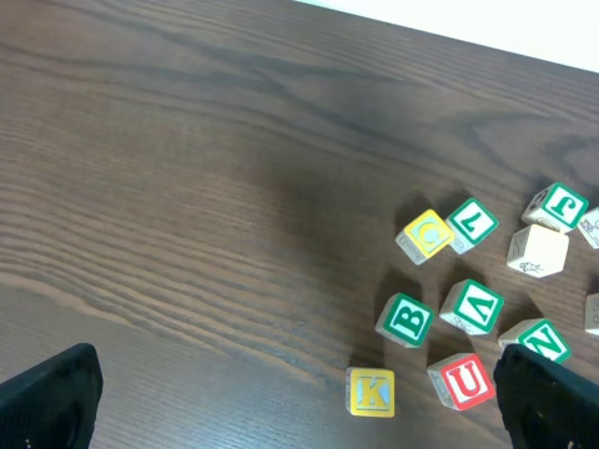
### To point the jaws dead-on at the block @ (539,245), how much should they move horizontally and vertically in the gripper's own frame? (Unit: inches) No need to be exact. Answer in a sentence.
To line the gripper up with the block @ (539,245) in its own frame, it should move 7 in right and 3 in down.

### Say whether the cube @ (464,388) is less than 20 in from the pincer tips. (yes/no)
Yes

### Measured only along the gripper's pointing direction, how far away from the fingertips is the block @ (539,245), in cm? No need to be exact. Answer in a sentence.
Measured along the approach axis, the fingertips are short of the block @ (539,245) by 20 cm.

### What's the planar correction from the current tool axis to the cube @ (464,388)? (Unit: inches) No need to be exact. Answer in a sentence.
The alignment correction needed for the cube @ (464,388) in gripper coordinates is 5 in right and 6 in down.

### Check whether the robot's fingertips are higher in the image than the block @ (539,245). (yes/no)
No.

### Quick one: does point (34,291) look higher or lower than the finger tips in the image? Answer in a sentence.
In the image, point (34,291) appears higher than the finger tips.

